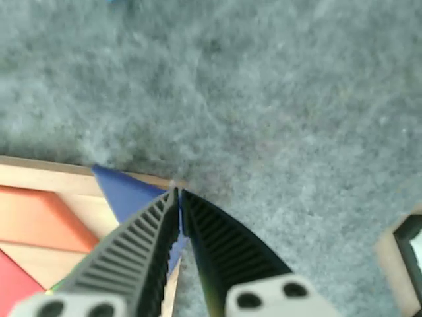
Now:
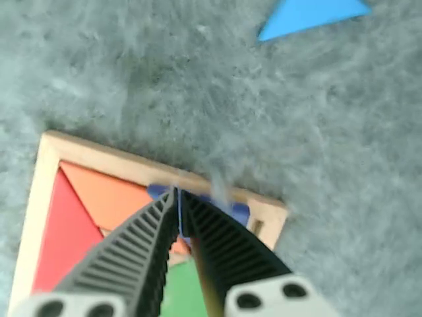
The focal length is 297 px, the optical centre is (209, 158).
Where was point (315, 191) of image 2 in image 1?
[222, 163]
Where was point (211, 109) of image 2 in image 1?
[80, 90]
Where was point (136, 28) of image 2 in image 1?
out of view
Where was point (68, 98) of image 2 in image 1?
out of view
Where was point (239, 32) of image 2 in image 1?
out of view
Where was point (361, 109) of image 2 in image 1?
[253, 61]
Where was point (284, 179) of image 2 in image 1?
[184, 156]
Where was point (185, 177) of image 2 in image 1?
[67, 172]
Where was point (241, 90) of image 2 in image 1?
[108, 62]
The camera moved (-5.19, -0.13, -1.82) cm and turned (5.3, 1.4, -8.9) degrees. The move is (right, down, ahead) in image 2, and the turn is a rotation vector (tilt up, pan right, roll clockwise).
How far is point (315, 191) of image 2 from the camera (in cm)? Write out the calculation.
Same point in image 1: (222, 163)
Lens distortion: small
Without the rotation = (222, 163) rotated by (-5.3, -1.4, 8.9) degrees = (212, 192)
Shift in x = 212 - 315 = -103 px
Pixels from centre = 212 - 209 = 3 px
Depth = (focal length * move right - pixels from centre * move ahead) / shift = (297 * (-5.19) - 3 * (-1.82)) / (-103) = (-1541.43 - (-5.46)) / (-103) = -1535.97 / (-103) = 14.9 cm
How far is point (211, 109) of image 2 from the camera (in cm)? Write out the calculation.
Same point in image 1: (80, 90)
Lens distortion: small
Without the rotation = (80, 90) rotated by (-5.3, -1.4, 8.9) degrees = (84, 98)
Shift in x = 84 - 211 = -127 px
Pixels from centre = 84 - 209 = -125 px
Depth = (focal length * move right - pixels from centre * move ahead) / shift = (297 * (-5.19) - (-125) * (-1.82)) / (-127) = (-1541.43 - 227.5) / (-127) = -1768.93 / (-127) = 13.9 cm
